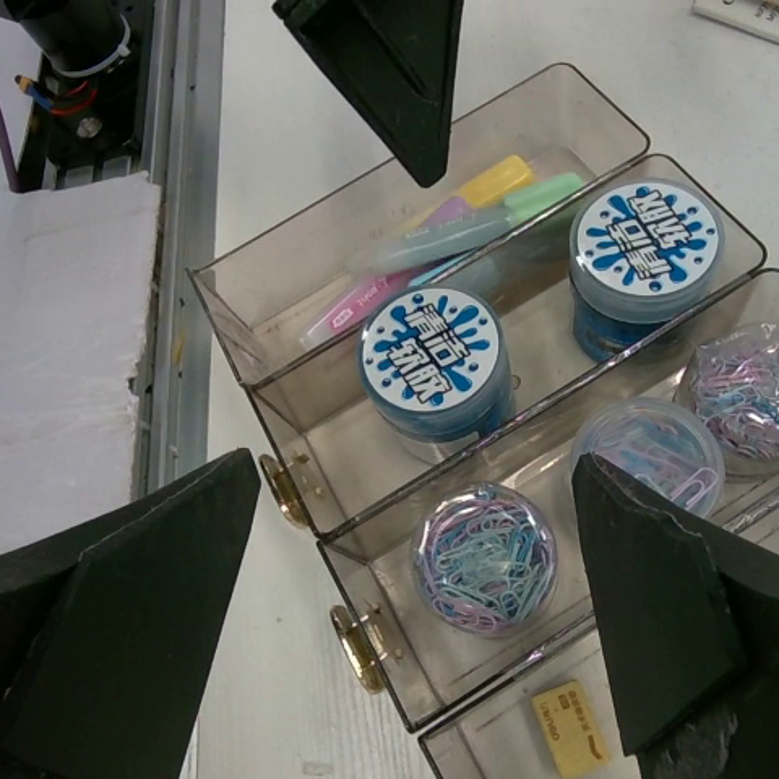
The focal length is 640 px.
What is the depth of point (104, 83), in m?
0.476
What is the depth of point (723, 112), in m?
0.373
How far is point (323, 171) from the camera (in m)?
0.415
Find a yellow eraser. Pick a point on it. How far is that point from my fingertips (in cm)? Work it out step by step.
Where the fingertips would meet: at (413, 469), depth: about 14.9 cm
Yellow eraser: at (570, 716), depth: about 26.3 cm
Forward = object depth - fingertip depth = 26.3 - 14.9 = 11.4 cm
Right of the fingertips: about 6.1 cm
Down from the fingertips: about 11.6 cm
Straight-line distance = sqrt(forward^2 + right^2 + down^2) = sqrt(11.4^2 + 6.1^2 + 11.6^2) = 17.4 cm
